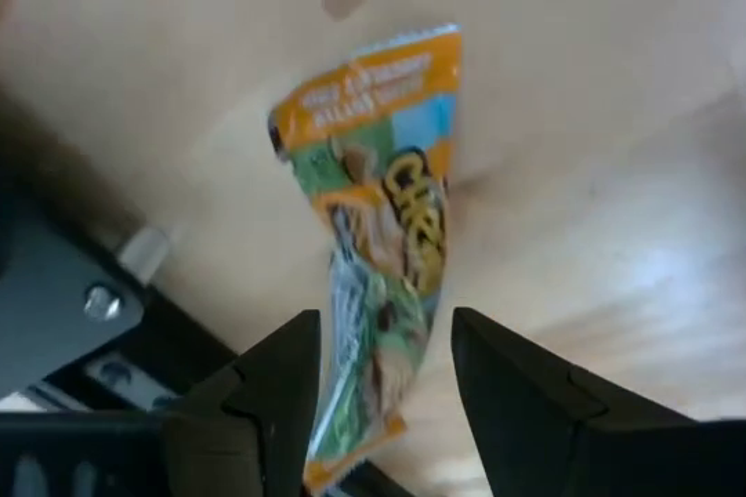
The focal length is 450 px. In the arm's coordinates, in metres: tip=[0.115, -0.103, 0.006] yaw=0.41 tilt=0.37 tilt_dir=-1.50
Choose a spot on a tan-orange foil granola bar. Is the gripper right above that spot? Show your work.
Tan-orange foil granola bar: at (380, 235)
Going straight down, the gripper lands at: (394, 285)
Error right in the image ≈ -0.004 m
Error up in the image ≈ 0.015 m
Image right, in the arm's axes = (cos(yaw), sin(yaw)) = (cos(0.41), sin(0.41)) = (0.917, 0.399)
Image up, in the arm's axes = (-sin(yaw), cos(yaw)) = (-0.399, 0.917)
Move = error right · image right + error up · image up = -0.004 · (0.917, 0.399) + 0.015 · (-0.399, 0.917) = (-0.010, 0.012) m
Goal = tip + move = (0.115, -0.103) + (-0.010, 0.012) = (0.105, -0.091) m
Distance to move = √((-0.010)² + 0.012²) = 0.016 m
Lined up (within 0.02 m)? 0.016 < 0.02, so yes
